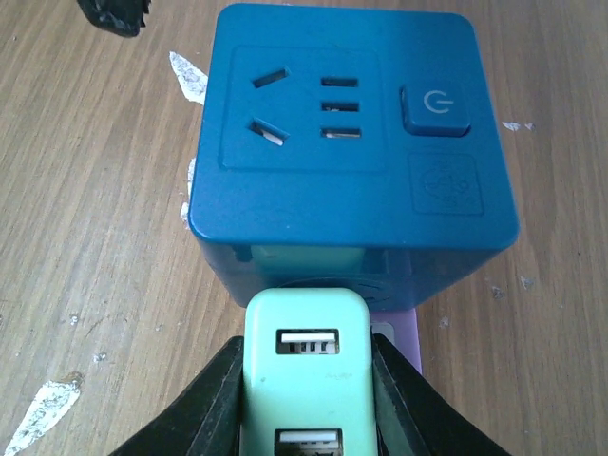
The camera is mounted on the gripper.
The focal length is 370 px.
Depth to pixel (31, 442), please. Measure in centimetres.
12.6 centimetres
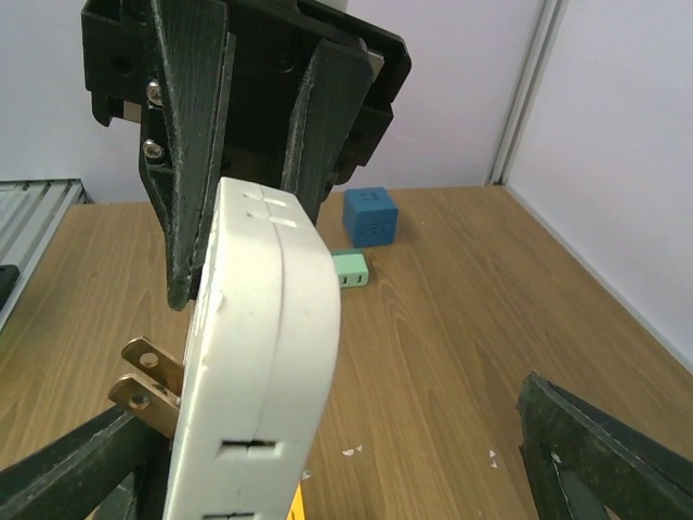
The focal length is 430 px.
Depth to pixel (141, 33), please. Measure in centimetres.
12.4 centimetres
